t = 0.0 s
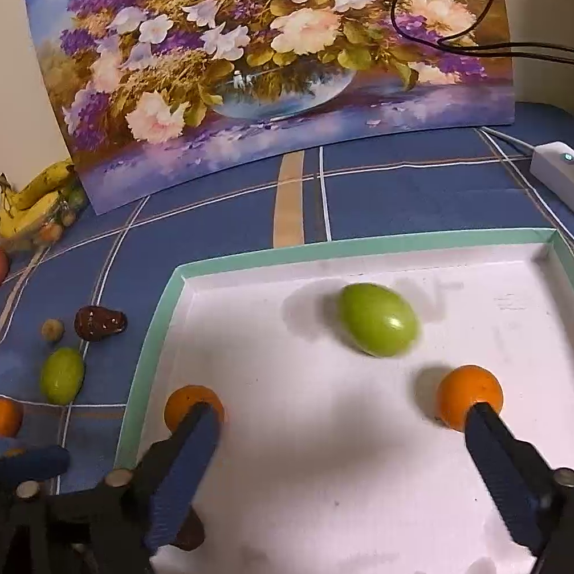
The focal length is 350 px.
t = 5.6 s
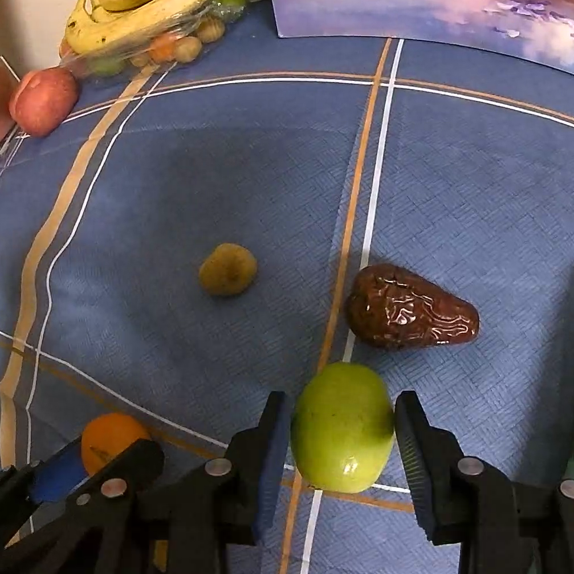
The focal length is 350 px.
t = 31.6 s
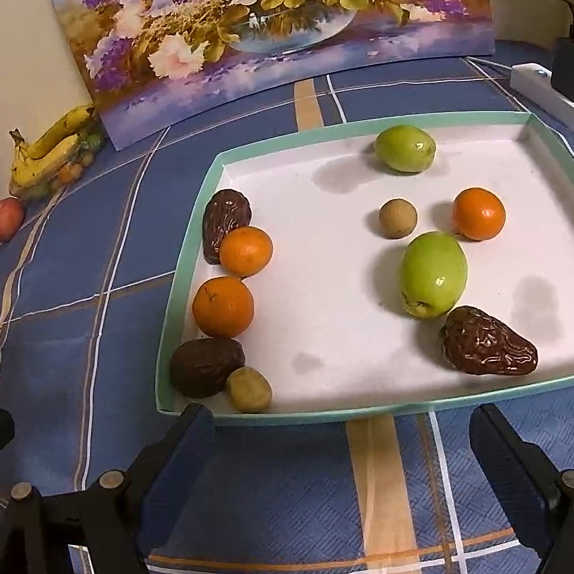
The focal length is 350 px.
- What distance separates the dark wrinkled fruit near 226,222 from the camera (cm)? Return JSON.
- {"result_cm": 23.4}
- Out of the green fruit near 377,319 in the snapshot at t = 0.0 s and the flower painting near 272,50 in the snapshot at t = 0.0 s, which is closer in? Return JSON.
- {"result": "green fruit"}
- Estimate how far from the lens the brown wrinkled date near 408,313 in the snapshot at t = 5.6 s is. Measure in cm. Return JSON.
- {"result_cm": 13.0}
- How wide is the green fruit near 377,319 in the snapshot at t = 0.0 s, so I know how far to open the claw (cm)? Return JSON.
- {"result_cm": 4.8}
